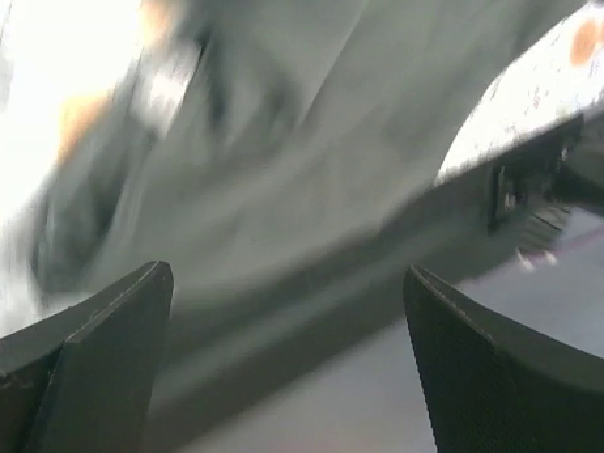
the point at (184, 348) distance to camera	31.7 cm
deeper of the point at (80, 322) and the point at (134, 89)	the point at (134, 89)
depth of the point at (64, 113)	22.4 cm
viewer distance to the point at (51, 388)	7.7 cm
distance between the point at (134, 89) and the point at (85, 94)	2.2 cm
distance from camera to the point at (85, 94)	22.6 cm
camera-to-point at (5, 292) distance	24.0 cm
